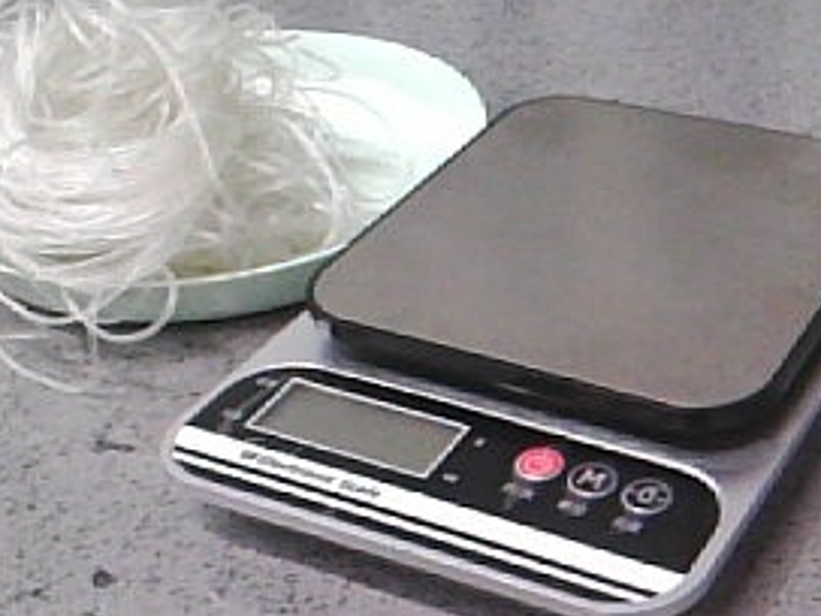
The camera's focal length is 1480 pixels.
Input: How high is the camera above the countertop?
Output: 10.0 inches
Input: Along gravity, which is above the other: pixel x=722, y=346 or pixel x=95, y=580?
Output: pixel x=722, y=346
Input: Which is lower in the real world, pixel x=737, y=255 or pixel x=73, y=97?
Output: pixel x=737, y=255
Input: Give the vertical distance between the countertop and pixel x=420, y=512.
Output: 0.9 inches
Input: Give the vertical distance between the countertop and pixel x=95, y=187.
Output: 1.9 inches
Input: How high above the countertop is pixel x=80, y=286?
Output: 1.0 inches
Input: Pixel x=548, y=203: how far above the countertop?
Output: 1.4 inches
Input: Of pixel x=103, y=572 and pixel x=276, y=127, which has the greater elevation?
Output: pixel x=276, y=127
